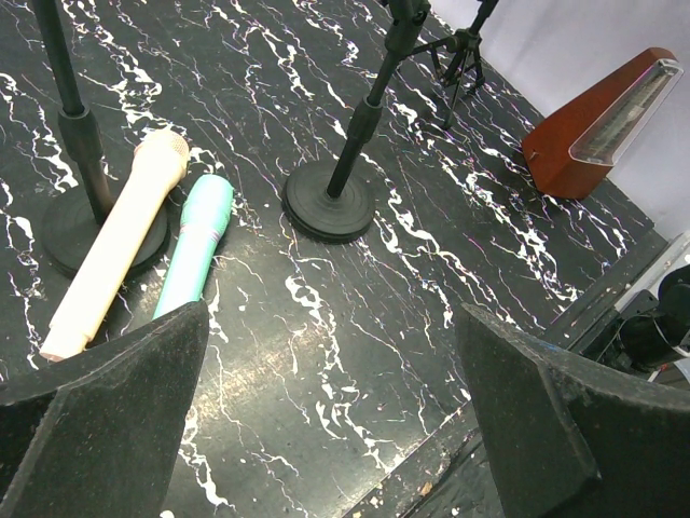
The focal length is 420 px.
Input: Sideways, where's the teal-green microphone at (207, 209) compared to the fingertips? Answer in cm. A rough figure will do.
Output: left by 12 cm
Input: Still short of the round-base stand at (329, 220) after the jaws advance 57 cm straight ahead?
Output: no
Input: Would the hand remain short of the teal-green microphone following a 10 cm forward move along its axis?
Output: yes
